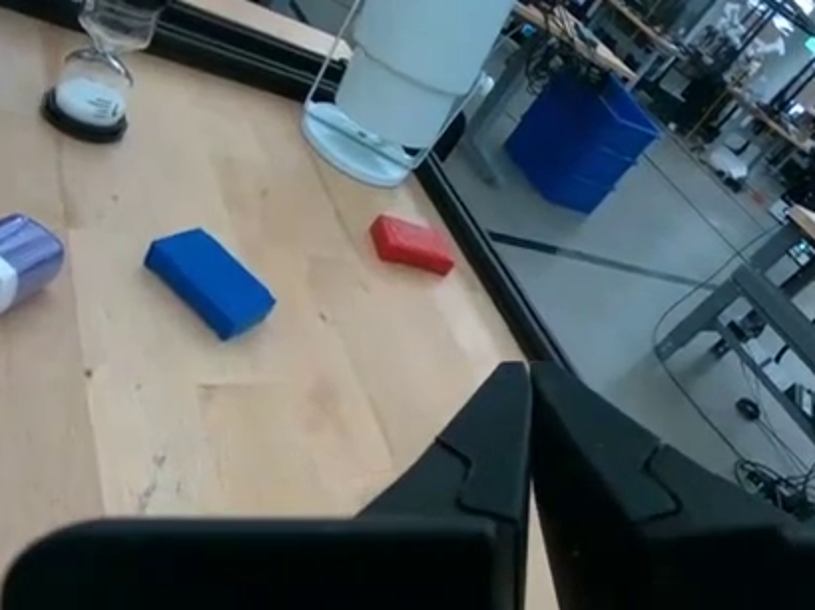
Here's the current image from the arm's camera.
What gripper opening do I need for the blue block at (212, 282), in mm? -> 36 mm.
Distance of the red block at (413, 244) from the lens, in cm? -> 48.3 cm.
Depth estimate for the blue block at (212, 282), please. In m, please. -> 0.334 m.
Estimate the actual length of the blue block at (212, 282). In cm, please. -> 6.6 cm.
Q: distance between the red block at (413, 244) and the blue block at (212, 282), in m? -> 0.177 m.
